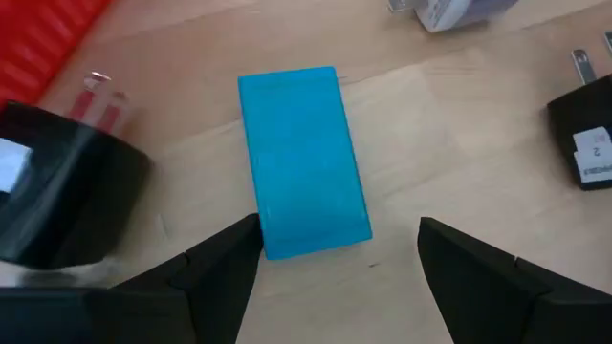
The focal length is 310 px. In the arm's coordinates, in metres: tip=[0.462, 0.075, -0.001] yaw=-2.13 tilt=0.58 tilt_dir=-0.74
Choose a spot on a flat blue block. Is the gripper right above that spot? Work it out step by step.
Flat blue block: pixel (305, 159)
Where the gripper would land: (337, 229)
Error right in the image ≈ -0.013 m
Error up in the image ≈ 0.023 m
Image right, in the arm's axes = (cos(yaw), sin(yaw)) = (cos(-2.13), sin(-2.13)) = (-0.531, -0.848)
Image up, in the arm's axes = (-sin(yaw), cos(yaw)) = (0.848, -0.531)
Move = error right × image right + error up × image up = -0.013 × (-0.531, -0.848) + 0.023 × (0.848, -0.531) = (0.026, -0.001) m
Goal = tip + move = (0.462, 0.075) + (0.026, -0.001) = (0.488, 0.074) m
Length of the move = √(0.026² + (-0.001)²) = 0.026 m
Lined up (within 0.02 m)? 0.026 ≥ 0.02, so no
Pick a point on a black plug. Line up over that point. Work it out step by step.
Black plug: pixel (585, 140)
Where the gripper would land: (337, 229)
Error right in the image ≈ 0.098 m
Error up in the image ≈ 0.034 m
Image right, in the arm's axes = (cos(yaw), sin(yaw)) = (cos(-2.13), sin(-2.13)) = (-0.531, -0.848)
Image up, in the arm's axes = (-sin(yaw), cos(yaw)) = (0.848, -0.531)
Move = error right × image right + error up × image up = 0.098 × (-0.531, -0.848) + 0.034 × (0.848, -0.531) = (-0.023, -0.101) m
Goal = tip + move = (0.462, 0.075) + (-0.023, -0.101) = (0.439, -0.026) m
Length of the move = √((-0.023)² + (-0.101)²) = 0.104 m
Lined up already (within 0.02 m)? 0.104 ≥ 0.02, so no
